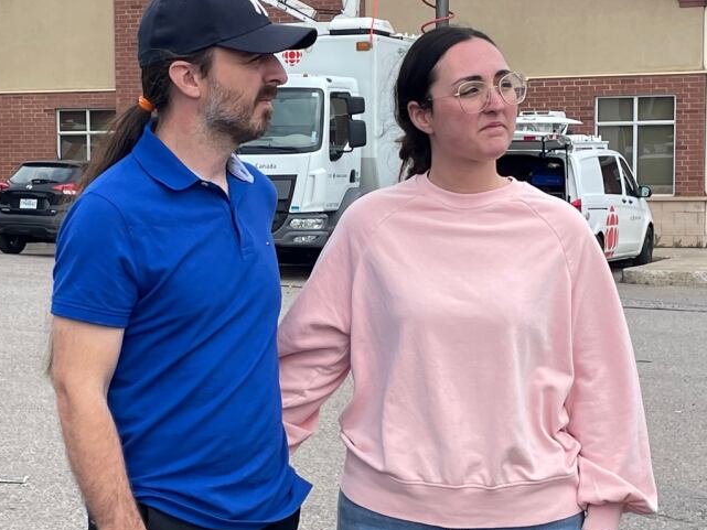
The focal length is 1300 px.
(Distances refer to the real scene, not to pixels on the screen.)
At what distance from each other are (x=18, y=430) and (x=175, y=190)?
5.28 metres

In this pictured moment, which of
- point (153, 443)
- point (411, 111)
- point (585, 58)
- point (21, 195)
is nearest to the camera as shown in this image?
point (153, 443)

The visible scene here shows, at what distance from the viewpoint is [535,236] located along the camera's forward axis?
2.71m

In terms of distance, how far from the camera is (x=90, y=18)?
2784 centimetres

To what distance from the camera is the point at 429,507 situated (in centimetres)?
265

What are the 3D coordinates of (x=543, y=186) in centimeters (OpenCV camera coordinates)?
(245, -101, 1686)

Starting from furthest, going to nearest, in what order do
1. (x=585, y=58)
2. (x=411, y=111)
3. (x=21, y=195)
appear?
(x=585, y=58)
(x=21, y=195)
(x=411, y=111)

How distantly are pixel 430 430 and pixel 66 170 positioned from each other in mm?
18240

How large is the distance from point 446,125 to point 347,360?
58 centimetres

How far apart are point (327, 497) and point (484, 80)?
369 centimetres

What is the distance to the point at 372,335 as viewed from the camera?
279cm

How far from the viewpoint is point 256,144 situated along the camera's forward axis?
1652 cm

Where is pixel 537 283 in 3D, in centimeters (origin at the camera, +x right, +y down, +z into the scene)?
(38, 4, 267)

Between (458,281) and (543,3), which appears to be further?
(543,3)

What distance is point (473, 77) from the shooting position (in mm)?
2811

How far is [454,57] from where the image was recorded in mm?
2842

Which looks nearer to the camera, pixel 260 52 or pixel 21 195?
pixel 260 52

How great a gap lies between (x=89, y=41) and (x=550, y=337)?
26398 mm

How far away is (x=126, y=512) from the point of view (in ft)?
7.74

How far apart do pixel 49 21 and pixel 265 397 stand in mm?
26809

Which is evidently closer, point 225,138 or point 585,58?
point 225,138

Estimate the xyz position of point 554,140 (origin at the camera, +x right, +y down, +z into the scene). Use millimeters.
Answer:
(2534, -1574, 16458)

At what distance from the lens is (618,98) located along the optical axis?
23.9 m
